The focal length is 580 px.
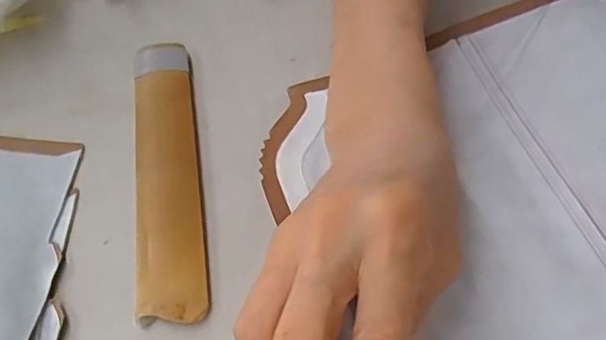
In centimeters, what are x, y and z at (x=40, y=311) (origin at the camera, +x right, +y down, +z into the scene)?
(-11.0, 5.9, 23.6)

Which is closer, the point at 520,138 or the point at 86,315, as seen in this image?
the point at 86,315

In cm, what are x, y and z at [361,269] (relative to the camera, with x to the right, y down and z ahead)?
(1.9, 3.4, 19.4)

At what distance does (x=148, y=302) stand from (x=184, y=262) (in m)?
0.023

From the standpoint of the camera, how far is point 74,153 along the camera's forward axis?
0.295m

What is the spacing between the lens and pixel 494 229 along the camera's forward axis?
263 millimetres

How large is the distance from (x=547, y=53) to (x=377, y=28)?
10.7 centimetres

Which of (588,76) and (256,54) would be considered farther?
(256,54)

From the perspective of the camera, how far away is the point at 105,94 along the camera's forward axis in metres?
0.329

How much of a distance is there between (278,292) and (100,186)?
13.0 cm

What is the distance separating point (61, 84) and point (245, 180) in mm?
133

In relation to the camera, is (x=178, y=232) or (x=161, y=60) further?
(x=161, y=60)

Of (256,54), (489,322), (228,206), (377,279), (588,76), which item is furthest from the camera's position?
(256,54)

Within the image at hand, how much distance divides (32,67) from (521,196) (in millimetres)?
281

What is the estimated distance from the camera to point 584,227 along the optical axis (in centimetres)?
26.3

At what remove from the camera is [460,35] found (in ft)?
1.083

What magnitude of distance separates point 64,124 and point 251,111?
10.3 centimetres

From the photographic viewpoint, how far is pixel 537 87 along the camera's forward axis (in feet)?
1.023

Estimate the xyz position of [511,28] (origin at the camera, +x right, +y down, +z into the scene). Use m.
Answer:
(0.116, -0.080, 0.331)

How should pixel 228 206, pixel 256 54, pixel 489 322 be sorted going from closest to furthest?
pixel 489 322, pixel 228 206, pixel 256 54

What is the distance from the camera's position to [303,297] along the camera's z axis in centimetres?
18.9

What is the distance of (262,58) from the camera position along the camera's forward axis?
0.344 metres

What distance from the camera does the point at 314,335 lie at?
0.599 ft
